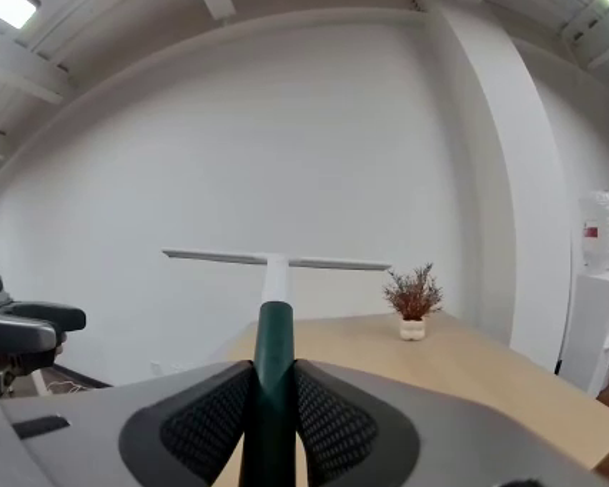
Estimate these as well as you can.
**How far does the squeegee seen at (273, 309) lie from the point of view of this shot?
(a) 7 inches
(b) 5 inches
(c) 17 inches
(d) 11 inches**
b

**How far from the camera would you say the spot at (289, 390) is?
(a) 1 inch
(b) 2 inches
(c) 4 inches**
c

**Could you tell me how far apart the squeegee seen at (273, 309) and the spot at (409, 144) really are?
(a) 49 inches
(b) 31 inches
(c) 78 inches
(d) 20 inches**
a

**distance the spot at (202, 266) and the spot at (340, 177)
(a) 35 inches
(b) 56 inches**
a

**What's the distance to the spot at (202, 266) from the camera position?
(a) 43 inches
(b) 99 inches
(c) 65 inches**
a

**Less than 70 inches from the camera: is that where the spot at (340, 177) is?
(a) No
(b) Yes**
b

